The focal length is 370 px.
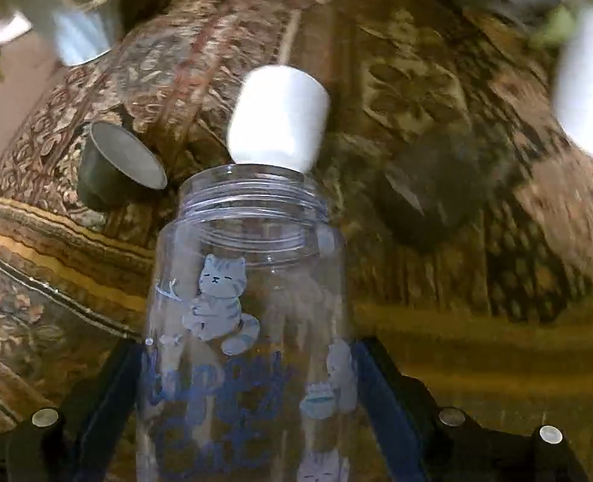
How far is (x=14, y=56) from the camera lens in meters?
0.421

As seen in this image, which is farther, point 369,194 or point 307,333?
point 369,194

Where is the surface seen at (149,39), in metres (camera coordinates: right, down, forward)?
(-0.175, -0.254, 0.385)

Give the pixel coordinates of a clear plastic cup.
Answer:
(248,375)

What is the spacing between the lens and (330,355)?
3.80 inches

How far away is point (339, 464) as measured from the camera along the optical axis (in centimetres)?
8.5

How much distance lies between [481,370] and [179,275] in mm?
210

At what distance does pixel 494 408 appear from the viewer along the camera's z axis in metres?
0.202

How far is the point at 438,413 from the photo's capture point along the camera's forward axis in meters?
0.077

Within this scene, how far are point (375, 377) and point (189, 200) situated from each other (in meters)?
0.076

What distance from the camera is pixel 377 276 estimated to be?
245 millimetres

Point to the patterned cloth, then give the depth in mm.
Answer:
[452,315], 232 mm

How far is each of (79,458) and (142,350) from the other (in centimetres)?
4.3

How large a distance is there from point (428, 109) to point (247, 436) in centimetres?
32.0

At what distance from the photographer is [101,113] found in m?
0.326

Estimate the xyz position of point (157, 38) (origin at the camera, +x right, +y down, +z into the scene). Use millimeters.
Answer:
(-164, -253, 384)

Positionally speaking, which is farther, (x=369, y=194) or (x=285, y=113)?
(x=369, y=194)

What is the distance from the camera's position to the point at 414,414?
0.077m

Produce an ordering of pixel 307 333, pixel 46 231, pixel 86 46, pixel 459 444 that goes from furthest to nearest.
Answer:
1. pixel 86 46
2. pixel 46 231
3. pixel 307 333
4. pixel 459 444
